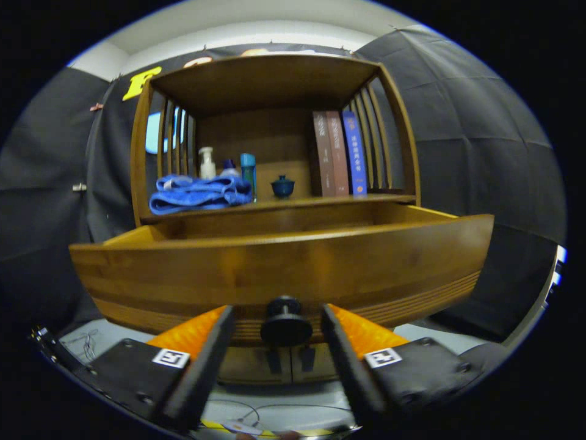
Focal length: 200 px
(1) Depth reading at the small blue lidded cup at (282, 186) in millimeters? Tell me briefly.
Solution: About 547 mm from the camera.
(2) Range to the inner back wall at (275, 220) in millimeters? Tell me briefly.
Solution: About 393 mm.
(3) Which is nearer to us in this shot, the countertop at (391, 198) or the surface at (303, 148)? Tell me briefly.
Solution: Should be the countertop at (391, 198).
(4) Is the teal bottle at (248, 171) nearer to the point the photo was taken from than the folded blue towel at (198, 192)? Write 1 for yes and 0 for no.
Solution: 0
(5) How far does the white pump bottle at (207, 164) lie from the point of view of this shot in millimeters? Tell me briefly.
Solution: The depth is 501 mm.
(6) What is the depth value of the surface at (151, 128) in millimeters? Tell me briefly.
Solution: 805 mm.
(7) Is the surface at (130, 327) in excess of 70 mm from the lens? Write 1 for yes and 0 for no.
Solution: 1
(8) I need to know: is the surface at (358, 213) nearer the camera than the surface at (145, 252) is? Write 1 for yes and 0 for no.
Solution: 0
